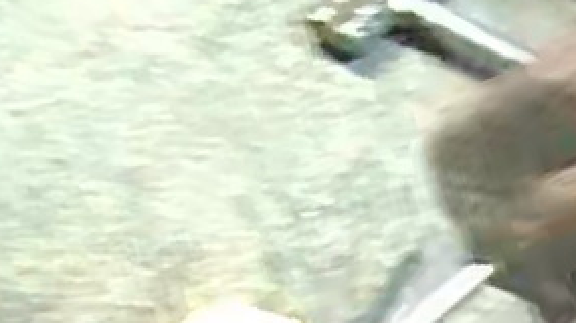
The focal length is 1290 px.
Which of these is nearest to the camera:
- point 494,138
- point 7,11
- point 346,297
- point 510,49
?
point 494,138

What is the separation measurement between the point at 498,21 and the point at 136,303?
31.9 cm

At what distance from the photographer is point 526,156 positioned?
427 millimetres

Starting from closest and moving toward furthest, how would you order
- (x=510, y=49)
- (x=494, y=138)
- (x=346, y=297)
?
(x=494, y=138), (x=346, y=297), (x=510, y=49)

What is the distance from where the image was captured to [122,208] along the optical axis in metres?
0.854

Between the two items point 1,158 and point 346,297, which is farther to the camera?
point 1,158

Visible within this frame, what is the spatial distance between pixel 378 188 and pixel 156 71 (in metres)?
0.189

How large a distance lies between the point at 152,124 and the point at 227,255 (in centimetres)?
11.9

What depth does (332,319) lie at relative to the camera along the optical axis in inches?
30.69

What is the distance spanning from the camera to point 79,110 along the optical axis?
91.3 centimetres

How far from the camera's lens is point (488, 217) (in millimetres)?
432

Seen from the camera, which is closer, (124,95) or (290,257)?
(290,257)

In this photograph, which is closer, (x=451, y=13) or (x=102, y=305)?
(x=102, y=305)

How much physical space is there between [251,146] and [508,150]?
1.483 feet

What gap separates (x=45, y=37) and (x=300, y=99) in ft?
0.662

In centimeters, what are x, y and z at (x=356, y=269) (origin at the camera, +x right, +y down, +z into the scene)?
(4.3, 6.8, 80.6)

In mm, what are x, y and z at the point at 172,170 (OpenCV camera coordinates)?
(-76, 6, 868)

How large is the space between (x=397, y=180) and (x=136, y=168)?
0.175m

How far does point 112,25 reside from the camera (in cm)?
95.4

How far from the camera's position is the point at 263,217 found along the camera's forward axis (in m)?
0.840

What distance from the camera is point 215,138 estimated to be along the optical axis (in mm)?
882

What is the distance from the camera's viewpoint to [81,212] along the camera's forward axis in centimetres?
85.8

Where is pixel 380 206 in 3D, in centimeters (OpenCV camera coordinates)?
(6.0, 2.9, 83.3)
